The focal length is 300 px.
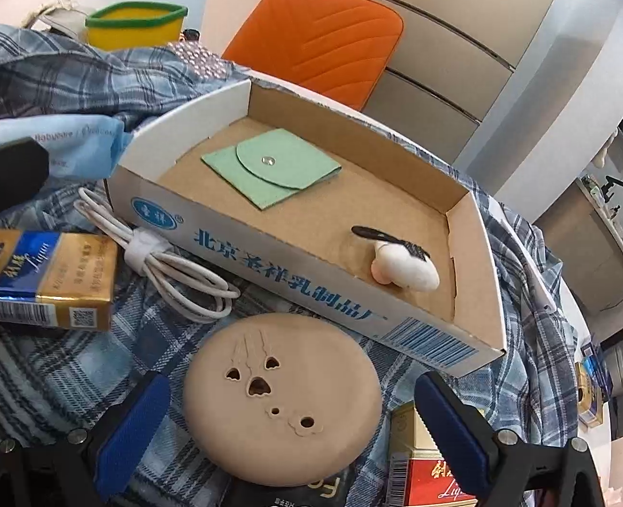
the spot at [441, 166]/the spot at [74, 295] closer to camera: spot at [74, 295]
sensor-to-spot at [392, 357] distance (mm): 158
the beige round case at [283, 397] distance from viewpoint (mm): 99
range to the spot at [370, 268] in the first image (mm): 194
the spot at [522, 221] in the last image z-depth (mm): 354
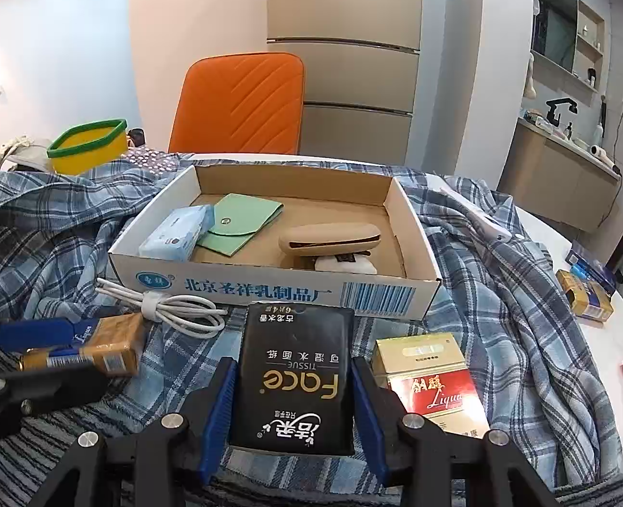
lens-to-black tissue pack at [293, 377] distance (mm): 103
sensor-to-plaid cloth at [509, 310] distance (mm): 217
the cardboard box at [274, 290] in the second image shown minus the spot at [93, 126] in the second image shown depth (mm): -195
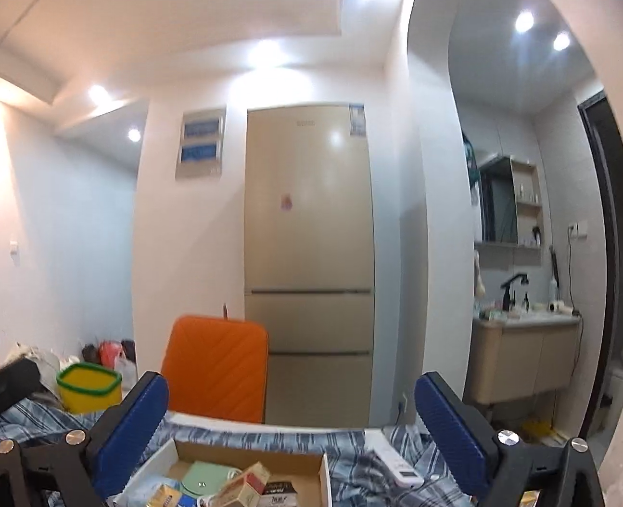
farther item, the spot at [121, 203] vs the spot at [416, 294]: spot at [121, 203]
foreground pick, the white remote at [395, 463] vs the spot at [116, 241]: white remote at [395, 463]
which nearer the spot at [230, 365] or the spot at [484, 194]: spot at [230, 365]
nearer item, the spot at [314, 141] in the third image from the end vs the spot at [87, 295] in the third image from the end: spot at [87, 295] in the third image from the end
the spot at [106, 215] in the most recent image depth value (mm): 2793
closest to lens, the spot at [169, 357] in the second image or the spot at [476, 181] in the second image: spot at [169, 357] in the second image
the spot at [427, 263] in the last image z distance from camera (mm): 1237
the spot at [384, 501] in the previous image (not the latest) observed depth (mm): 94
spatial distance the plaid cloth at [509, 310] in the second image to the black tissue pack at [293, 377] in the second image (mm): 216
